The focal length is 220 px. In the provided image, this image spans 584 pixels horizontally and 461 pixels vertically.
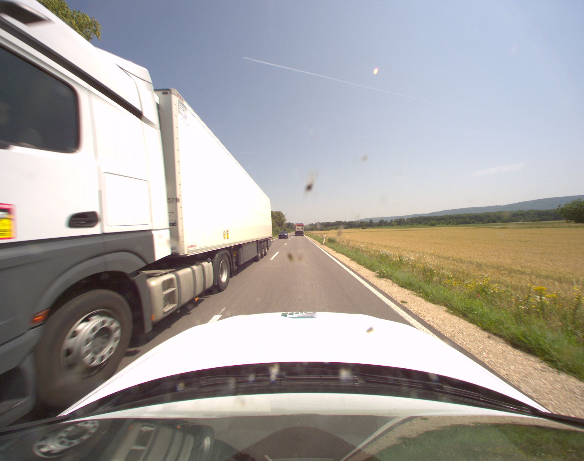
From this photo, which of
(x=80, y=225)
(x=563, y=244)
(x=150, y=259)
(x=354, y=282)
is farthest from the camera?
(x=563, y=244)

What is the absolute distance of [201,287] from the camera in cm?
453

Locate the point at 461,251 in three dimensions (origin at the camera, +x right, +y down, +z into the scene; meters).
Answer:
(10.09, 1.32, 13.34)

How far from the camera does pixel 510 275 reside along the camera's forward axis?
7.05 metres

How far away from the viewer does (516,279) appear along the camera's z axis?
635cm

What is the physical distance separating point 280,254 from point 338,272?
23.1 ft

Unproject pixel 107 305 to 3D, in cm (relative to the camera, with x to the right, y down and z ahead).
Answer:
(-201, 80, 233)

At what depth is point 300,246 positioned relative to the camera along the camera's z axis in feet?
68.0

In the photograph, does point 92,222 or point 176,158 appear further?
point 176,158

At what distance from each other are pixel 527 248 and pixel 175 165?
19.6 m

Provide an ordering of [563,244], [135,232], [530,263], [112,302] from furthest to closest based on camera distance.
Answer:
1. [563,244]
2. [530,263]
3. [135,232]
4. [112,302]

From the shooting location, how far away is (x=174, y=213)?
3.66m

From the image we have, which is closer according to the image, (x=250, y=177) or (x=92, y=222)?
(x=92, y=222)

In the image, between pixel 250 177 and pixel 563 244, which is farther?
pixel 563 244

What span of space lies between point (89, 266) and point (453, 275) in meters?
8.60

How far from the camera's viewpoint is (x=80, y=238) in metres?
2.13

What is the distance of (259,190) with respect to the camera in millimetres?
11974

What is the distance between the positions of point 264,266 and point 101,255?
286 inches

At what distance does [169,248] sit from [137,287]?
36.4 inches

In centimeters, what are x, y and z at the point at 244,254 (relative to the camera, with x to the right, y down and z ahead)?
(-207, 99, 878)

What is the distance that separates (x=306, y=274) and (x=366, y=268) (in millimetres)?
2905

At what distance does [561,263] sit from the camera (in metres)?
8.23

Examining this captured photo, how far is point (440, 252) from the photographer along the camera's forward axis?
1264cm
